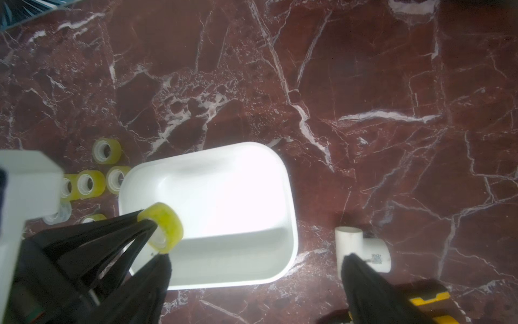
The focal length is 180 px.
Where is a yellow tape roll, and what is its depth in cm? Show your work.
Position in the image: (168, 234)
Edges: (150, 206), (172, 247)
Size in pixels = √((172 − 150)² + (247 − 206)²) = 47 px
Physical size ≈ 4.6 cm
Distance = focal length × physical size ÷ size in pixels = 180 × 4.6 ÷ 47 = 17.6 cm
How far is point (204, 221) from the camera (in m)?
0.304
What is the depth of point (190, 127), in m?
0.319
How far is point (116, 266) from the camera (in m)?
0.169
